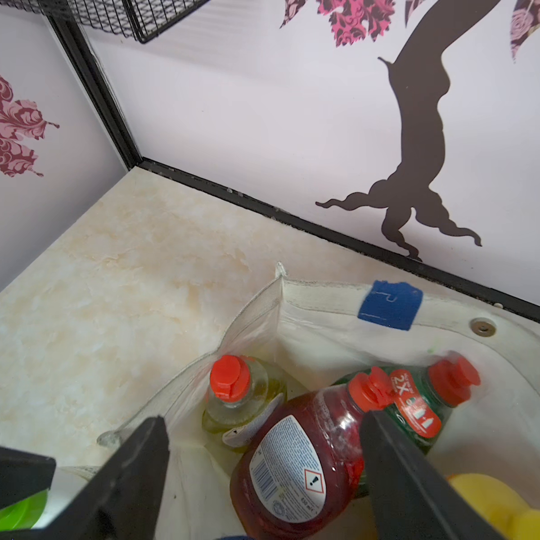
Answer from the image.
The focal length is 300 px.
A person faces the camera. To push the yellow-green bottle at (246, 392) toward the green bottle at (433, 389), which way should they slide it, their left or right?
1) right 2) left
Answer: 2)
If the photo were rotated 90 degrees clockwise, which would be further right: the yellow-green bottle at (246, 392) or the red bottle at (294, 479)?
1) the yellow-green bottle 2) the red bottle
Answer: 1)
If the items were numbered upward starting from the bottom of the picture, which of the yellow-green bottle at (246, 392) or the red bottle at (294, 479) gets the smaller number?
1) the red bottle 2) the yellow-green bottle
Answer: 1)
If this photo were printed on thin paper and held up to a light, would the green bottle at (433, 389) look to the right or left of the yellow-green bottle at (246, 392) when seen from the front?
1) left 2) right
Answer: 2)
